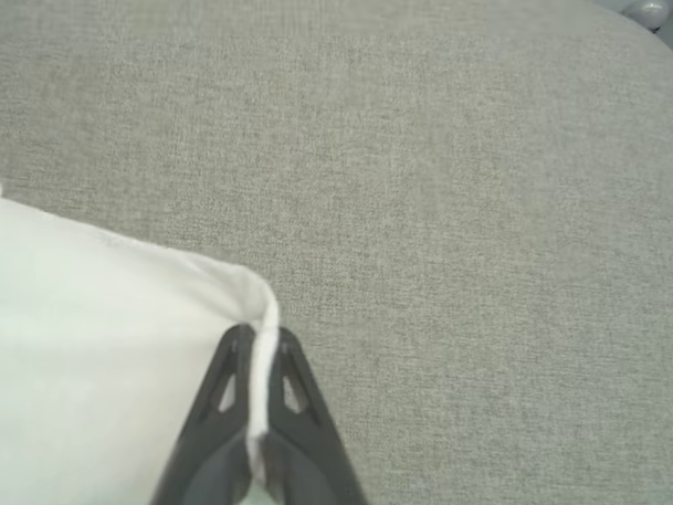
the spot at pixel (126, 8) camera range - 25.4 centimetres.
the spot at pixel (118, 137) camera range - 21.8 centimetres.
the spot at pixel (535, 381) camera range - 22.4 centimetres.
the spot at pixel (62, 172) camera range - 20.3 centimetres.
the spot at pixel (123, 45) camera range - 24.2 centimetres.
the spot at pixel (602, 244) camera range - 26.4 centimetres.
